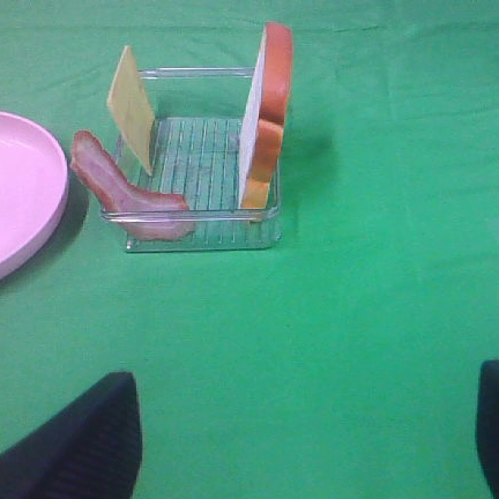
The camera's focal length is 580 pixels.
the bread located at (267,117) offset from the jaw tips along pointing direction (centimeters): 31.6
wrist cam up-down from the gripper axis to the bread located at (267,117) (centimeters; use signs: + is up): 1.9
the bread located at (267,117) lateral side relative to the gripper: left
